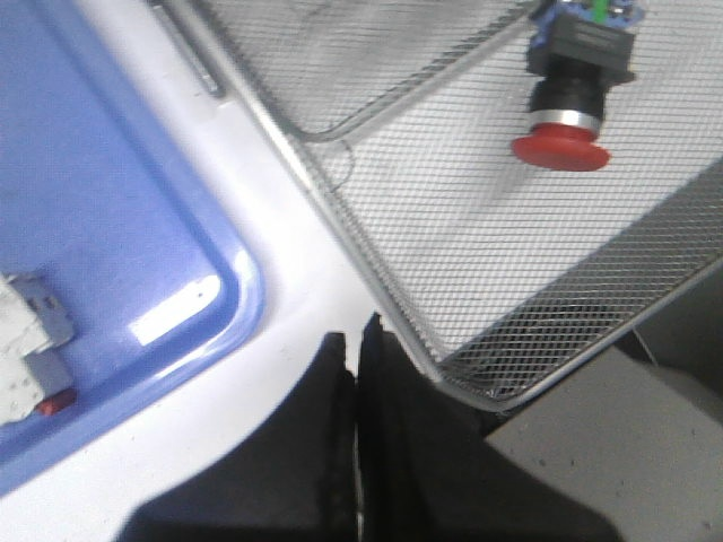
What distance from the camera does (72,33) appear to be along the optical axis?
289 mm

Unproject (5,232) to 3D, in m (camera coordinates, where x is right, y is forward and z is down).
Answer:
(-0.194, 0.304, -0.008)

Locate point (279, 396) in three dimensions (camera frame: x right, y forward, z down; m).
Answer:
(-0.046, 0.312, 0.085)

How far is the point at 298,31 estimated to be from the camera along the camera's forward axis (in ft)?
1.060

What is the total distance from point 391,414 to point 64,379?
0.867 ft

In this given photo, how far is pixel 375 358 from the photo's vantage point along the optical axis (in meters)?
0.106

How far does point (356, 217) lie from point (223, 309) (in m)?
0.091

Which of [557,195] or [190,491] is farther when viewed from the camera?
[557,195]

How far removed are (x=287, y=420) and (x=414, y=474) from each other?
2.4 centimetres

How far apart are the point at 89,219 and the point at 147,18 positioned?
119 mm

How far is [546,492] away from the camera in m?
0.065

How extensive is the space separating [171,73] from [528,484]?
0.310 metres

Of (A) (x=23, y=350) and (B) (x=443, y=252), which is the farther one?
(B) (x=443, y=252)

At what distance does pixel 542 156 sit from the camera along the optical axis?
0.725 feet

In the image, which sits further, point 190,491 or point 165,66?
point 165,66

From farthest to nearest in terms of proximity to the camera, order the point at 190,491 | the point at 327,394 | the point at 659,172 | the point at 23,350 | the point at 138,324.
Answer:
the point at 659,172 > the point at 138,324 > the point at 23,350 > the point at 327,394 > the point at 190,491

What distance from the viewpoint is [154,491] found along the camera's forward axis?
0.995 ft

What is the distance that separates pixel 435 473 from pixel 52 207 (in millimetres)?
302

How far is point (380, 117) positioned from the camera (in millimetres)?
327

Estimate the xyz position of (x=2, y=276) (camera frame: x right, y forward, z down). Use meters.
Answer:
(-0.174, 0.270, 0.015)

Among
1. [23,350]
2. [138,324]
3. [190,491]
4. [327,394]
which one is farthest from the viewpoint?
[138,324]

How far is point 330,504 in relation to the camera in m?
0.065

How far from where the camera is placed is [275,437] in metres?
0.079
